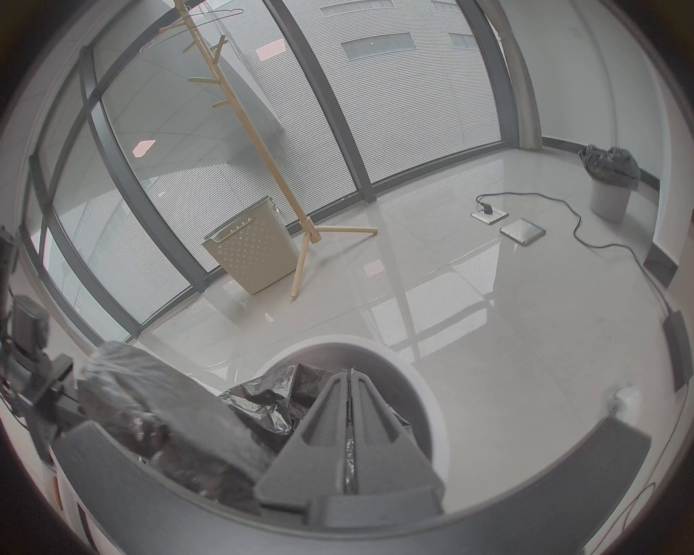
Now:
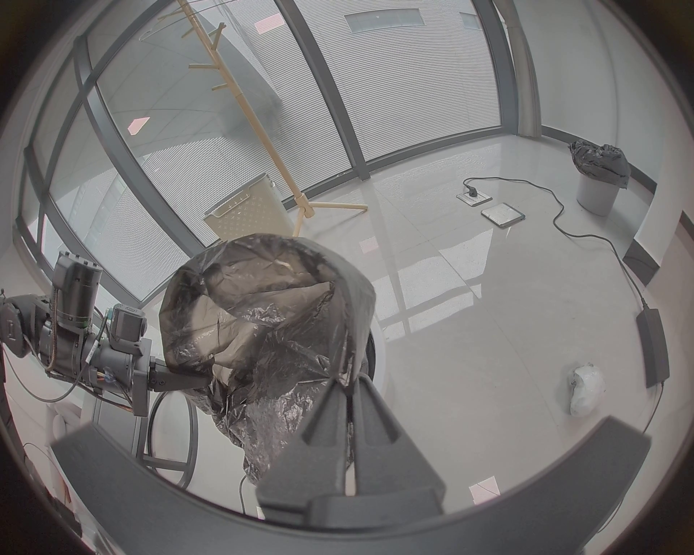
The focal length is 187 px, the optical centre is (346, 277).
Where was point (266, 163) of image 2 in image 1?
[270, 187]
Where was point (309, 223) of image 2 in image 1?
[315, 249]
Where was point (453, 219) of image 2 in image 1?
[471, 239]
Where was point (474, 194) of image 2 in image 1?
[489, 211]
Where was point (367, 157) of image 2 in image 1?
[372, 179]
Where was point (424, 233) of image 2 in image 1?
[442, 256]
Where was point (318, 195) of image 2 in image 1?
[323, 219]
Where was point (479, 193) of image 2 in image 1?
[495, 210]
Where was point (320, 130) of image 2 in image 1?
[324, 154]
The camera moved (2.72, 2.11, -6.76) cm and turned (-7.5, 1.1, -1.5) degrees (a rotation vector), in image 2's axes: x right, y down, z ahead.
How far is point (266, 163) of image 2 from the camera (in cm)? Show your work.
Same point in image 1: (270, 187)
Lens distortion: too large to triangulate
Depth ≈ 110.7 cm
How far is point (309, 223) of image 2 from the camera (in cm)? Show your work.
Same point in image 1: (315, 249)
Lens distortion: small
Corrected for the turn = (315, 249) rotated by (7.5, -1.1, 1.5) degrees = (311, 222)
Shift in x = 311 - 309 = 2 px, too small to triangulate
Depth ≈ 103.1 cm
